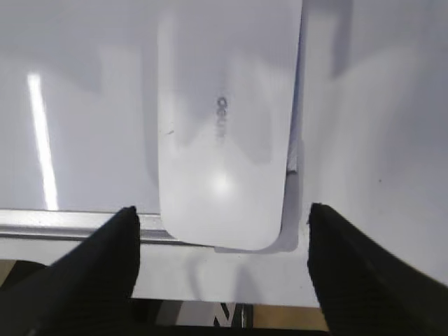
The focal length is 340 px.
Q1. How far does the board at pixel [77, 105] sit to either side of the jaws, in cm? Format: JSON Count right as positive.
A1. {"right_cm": -8.3}

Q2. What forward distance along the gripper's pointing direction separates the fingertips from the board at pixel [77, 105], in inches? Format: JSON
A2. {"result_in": 3.9}

